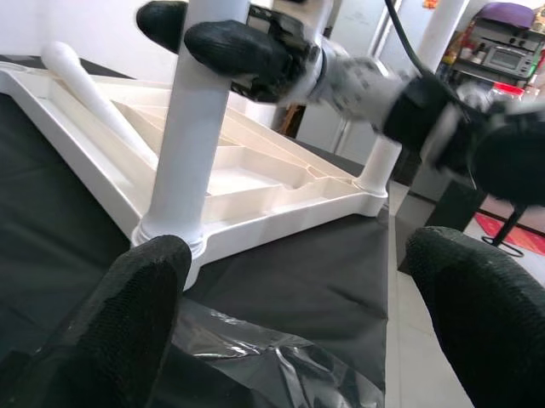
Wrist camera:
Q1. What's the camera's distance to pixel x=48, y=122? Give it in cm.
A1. 42.0 centimetres.

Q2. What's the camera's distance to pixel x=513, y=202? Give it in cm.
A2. 23.8 centimetres.

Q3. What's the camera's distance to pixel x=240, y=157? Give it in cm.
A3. 52.9 centimetres.

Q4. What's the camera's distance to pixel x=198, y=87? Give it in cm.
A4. 21.8 centimetres.

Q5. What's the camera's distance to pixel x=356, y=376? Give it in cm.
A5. 25.2 centimetres.

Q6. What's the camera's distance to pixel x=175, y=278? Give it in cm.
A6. 8.9 centimetres.

